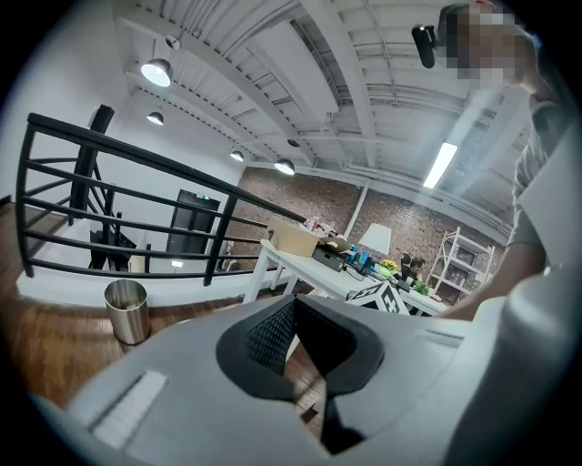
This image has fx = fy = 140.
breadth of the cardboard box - 13.6 centimeters
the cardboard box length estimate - 28.4 centimeters
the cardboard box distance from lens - 68.8 centimeters
